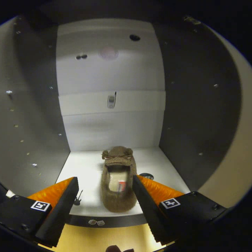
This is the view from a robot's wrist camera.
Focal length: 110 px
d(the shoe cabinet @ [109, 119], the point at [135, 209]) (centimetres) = 29.7
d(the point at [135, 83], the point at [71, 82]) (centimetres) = 19.3
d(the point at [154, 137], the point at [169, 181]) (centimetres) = 20.0
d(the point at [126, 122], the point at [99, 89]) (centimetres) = 14.5
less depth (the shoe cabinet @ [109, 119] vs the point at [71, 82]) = point at [71, 82]
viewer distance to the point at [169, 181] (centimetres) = 24.8
